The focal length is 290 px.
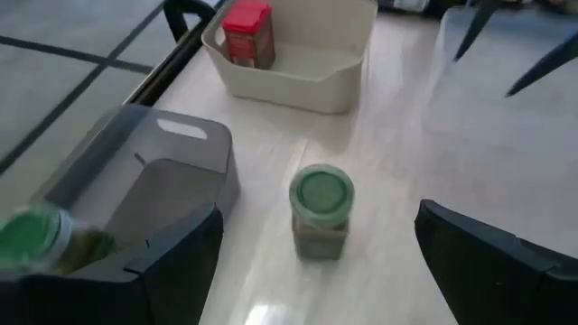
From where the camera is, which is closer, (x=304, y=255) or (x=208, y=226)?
(x=208, y=226)

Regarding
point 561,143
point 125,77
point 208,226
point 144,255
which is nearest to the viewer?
point 144,255

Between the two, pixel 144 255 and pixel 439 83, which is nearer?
pixel 144 255

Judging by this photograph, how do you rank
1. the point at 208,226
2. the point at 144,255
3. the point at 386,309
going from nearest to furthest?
the point at 144,255, the point at 208,226, the point at 386,309

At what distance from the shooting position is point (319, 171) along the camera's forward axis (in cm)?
21.4

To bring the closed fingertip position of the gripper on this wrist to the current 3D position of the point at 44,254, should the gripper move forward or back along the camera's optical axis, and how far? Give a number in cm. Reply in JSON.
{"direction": "forward", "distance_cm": 7.2}

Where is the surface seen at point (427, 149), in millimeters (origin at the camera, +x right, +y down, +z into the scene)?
(164, -19, 352)

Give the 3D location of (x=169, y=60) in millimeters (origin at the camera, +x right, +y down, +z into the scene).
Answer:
(-190, -164, 453)

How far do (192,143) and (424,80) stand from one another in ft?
1.086

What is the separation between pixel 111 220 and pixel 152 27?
5.707ft

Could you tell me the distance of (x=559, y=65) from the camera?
0.235 m

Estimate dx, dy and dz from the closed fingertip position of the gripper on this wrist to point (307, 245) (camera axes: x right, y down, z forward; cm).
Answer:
(0.3, 4.8, 13.5)

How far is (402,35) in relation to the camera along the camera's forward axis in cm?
48.5

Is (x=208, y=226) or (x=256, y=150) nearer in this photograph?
(x=208, y=226)

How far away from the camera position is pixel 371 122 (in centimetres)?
38.1

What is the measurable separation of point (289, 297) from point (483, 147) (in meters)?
0.285

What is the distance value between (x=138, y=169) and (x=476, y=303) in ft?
1.187

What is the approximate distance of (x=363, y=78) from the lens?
1.409ft

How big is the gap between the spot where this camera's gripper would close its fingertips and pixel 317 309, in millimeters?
185

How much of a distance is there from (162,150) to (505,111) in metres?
0.435

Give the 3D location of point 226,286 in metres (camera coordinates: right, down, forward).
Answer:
(-0.061, 0.113, 0.273)

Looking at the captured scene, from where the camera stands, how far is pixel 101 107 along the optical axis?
4.326ft

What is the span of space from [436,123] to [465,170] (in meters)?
0.074

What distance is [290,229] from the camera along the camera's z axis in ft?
0.990

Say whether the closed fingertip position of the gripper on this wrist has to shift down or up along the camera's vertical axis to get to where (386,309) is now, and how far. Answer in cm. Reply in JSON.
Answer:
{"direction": "down", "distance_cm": 10.8}

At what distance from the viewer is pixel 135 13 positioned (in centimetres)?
179.0

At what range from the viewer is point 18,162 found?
1.146 metres
